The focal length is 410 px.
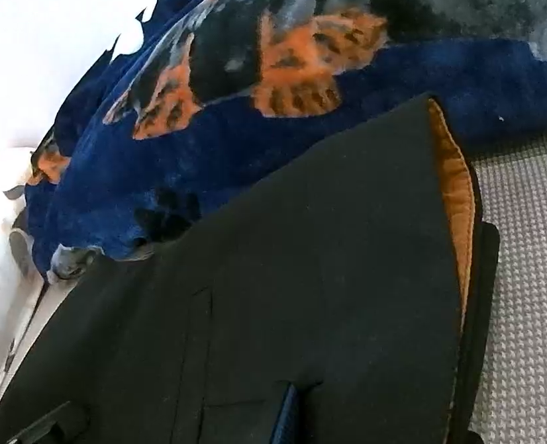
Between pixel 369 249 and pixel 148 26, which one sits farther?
pixel 148 26

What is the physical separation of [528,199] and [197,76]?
192mm

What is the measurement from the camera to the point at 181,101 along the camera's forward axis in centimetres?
24.4

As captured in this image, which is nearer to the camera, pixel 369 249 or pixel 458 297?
pixel 458 297

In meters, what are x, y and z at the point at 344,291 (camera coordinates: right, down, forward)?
(0.021, 0.021, 0.122)

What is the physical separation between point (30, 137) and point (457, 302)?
680 millimetres

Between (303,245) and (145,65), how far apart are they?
9.04 inches

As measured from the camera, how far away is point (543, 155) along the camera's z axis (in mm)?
162

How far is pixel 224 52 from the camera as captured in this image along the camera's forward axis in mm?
220

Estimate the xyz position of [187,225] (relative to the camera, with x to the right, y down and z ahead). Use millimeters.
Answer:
(-64, 2, 298)

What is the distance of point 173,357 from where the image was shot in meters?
0.174

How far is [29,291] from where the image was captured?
471 mm

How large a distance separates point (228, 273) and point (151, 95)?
6.08 inches

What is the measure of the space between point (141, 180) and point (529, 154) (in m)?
0.246

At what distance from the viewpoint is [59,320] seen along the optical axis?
0.265 metres

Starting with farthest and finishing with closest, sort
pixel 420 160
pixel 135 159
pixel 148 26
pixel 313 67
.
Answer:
1. pixel 148 26
2. pixel 135 159
3. pixel 313 67
4. pixel 420 160

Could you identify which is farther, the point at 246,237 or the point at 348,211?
the point at 246,237

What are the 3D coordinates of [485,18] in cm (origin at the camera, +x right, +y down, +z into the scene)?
(8.1, -9.0, 13.9)

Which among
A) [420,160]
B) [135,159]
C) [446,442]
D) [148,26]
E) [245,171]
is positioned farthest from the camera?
[148,26]

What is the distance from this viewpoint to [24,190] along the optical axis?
1.482 ft

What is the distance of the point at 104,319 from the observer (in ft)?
0.749

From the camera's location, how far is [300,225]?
149 mm

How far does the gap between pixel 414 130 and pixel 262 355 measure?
3.63 inches
